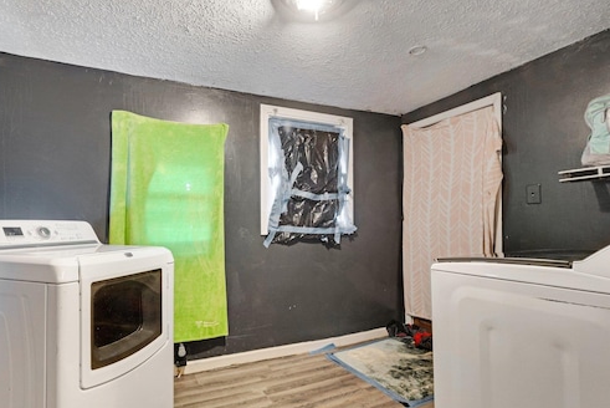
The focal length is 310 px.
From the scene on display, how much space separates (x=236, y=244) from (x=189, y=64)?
131 centimetres

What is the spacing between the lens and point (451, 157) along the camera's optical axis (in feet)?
8.73

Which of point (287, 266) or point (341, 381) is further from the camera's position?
point (287, 266)

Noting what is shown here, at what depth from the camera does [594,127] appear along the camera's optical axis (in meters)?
1.80

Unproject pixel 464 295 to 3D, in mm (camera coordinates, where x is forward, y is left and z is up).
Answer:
(1179, -573, -340)

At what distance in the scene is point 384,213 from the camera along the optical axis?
9.96 feet

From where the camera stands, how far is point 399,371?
2.19 m

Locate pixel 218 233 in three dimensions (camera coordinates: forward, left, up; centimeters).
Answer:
(219, 65, -22)

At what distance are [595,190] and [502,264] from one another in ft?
4.23

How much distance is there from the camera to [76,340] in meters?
1.04

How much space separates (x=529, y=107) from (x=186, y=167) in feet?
7.72

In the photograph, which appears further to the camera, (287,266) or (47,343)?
(287,266)

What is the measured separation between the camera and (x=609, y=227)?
1.87m

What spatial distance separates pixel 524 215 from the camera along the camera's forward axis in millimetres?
2255

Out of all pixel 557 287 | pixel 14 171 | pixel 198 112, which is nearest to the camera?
pixel 557 287

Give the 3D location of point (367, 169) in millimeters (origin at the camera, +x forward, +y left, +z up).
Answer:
(2967, -558, 311)

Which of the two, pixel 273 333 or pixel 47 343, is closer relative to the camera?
pixel 47 343

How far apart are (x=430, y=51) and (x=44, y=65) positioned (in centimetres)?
243

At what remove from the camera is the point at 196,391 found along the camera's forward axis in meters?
1.83

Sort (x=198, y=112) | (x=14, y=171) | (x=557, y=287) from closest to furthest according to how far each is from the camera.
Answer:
(x=557, y=287) → (x=14, y=171) → (x=198, y=112)

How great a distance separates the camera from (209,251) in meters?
2.15

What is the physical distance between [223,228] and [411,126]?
2.00 m

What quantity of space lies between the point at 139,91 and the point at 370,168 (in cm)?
205
